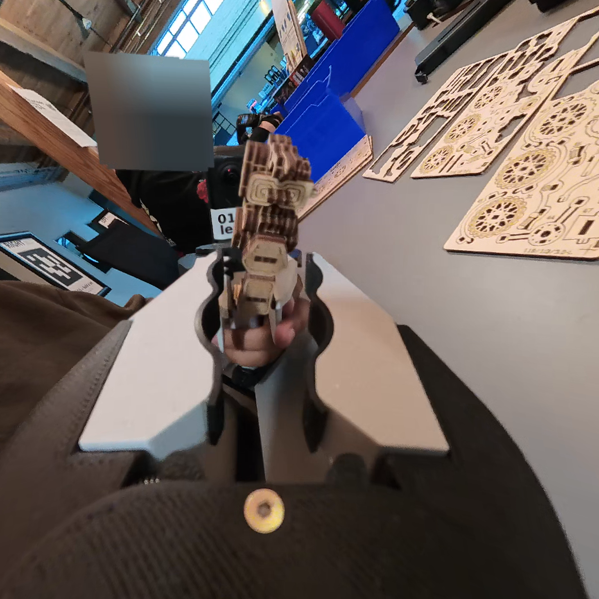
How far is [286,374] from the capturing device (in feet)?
0.99

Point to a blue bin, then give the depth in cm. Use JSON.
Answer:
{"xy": [333, 119], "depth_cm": 50.8}

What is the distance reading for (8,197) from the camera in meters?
4.07

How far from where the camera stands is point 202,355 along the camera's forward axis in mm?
81

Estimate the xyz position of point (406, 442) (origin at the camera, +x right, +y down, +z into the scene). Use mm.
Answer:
(20, 27, 67)

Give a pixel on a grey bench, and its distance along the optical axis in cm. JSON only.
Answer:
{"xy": [511, 358], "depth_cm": 17.0}

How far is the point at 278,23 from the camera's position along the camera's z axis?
1.24 m

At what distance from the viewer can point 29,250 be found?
0.87 m

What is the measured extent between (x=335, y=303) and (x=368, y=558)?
0.06 metres

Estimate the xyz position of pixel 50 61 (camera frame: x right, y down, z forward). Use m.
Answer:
(-3.095, -2.938, 3.616)

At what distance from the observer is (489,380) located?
17.1 centimetres

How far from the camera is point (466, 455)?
67mm

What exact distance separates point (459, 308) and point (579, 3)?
0.32 meters

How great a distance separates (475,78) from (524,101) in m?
0.12

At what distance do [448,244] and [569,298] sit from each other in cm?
8.7

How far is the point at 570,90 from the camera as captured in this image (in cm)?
24.9
